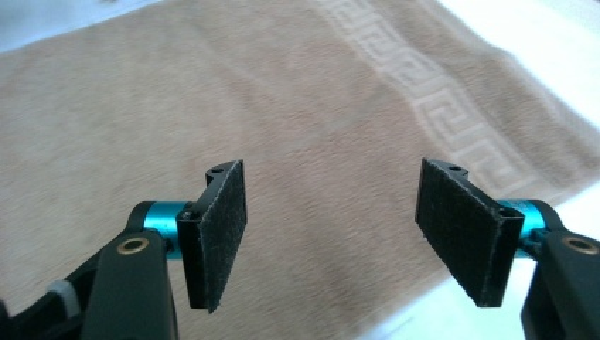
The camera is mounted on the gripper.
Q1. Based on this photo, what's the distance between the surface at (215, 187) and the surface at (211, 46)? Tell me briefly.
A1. Roughly 22.7 centimeters.

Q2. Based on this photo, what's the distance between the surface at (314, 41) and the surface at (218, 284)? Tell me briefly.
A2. Roughly 23.7 centimeters.

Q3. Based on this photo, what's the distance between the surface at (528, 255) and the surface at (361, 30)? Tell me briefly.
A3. Roughly 24.2 centimeters.

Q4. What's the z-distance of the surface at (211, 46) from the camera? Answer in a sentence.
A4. It's 27.3 centimeters away.

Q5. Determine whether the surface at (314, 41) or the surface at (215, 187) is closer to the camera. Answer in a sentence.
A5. I'd say the surface at (215, 187).

